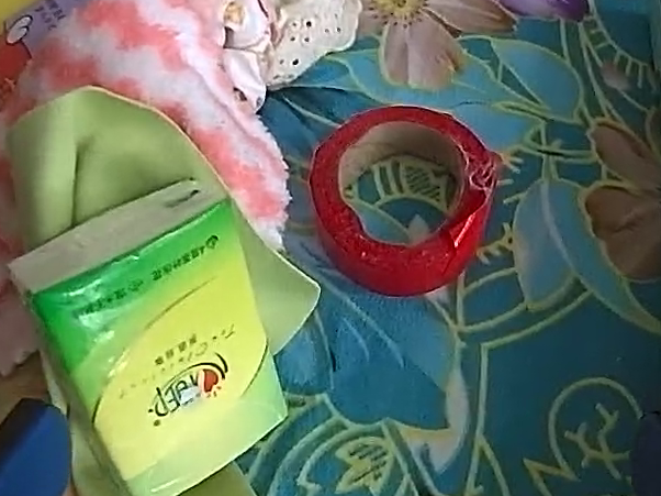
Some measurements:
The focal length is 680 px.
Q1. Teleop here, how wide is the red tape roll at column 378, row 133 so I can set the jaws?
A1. 5 centimetres

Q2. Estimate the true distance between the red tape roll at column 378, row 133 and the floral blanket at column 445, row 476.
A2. 10 centimetres

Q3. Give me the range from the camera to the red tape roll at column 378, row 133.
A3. 20 centimetres

